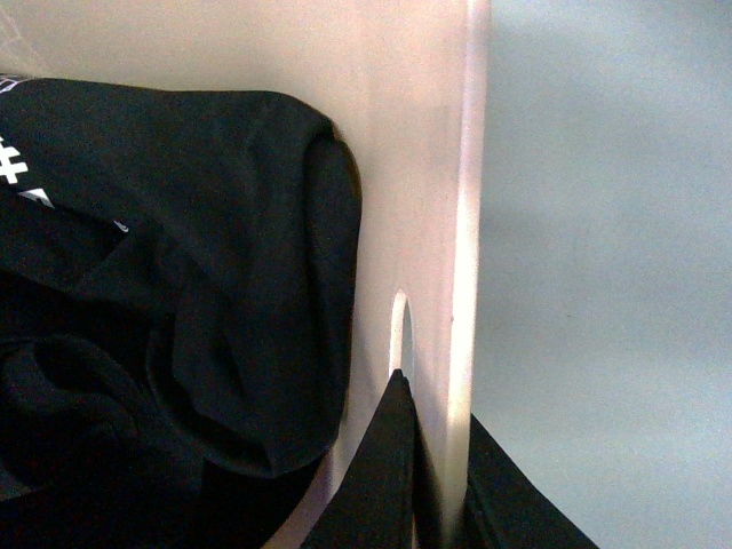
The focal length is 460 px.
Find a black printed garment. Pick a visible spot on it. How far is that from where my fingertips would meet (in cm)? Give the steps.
Where the fingertips would meet: pixel (402, 382), depth ≈ 10.0 cm
Black printed garment: pixel (178, 225), depth ≈ 20.6 cm
Ahead = object depth − fingertip depth = 20.6 − 10.0 = 10.6 cm
Right of the fingertips ≈ -9.3 cm
Down from the fingertips ≈ -4.7 cm
Distance = √(ahead² + right² + down²) = √(10.6² + (-9.3)² + (-4.7)²) = 14.9 cm
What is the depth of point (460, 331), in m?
0.067
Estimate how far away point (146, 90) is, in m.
0.221
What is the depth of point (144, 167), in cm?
20.7
